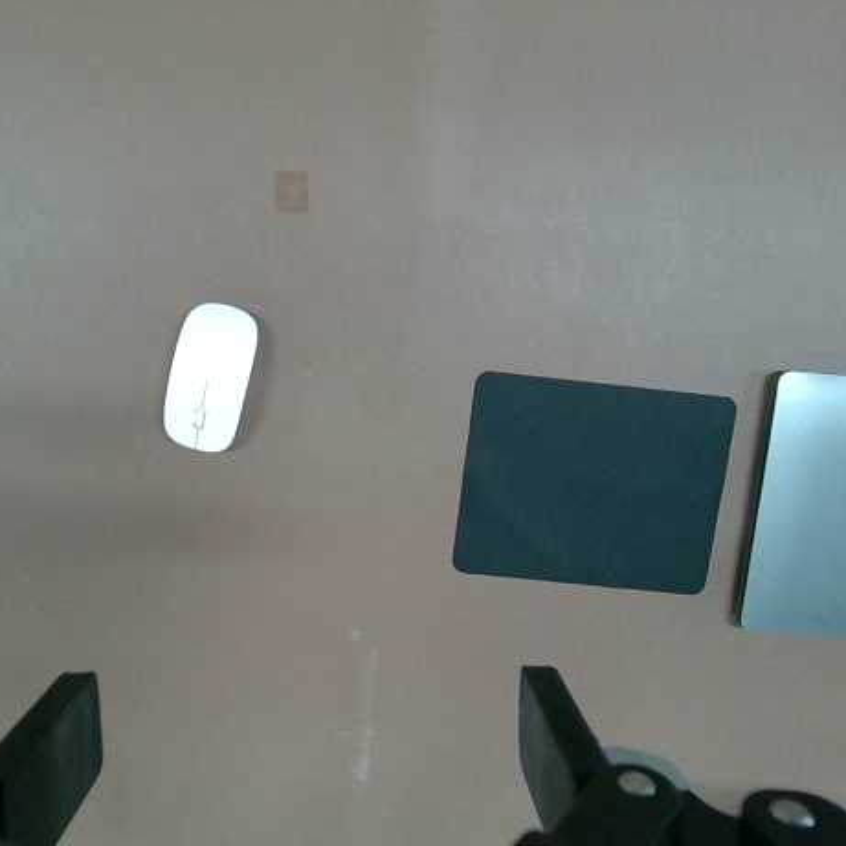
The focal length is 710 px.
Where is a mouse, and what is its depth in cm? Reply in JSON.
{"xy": [215, 349], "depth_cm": 52.9}
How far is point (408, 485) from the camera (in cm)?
56.0
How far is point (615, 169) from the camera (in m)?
0.527
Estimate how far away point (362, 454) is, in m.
0.557
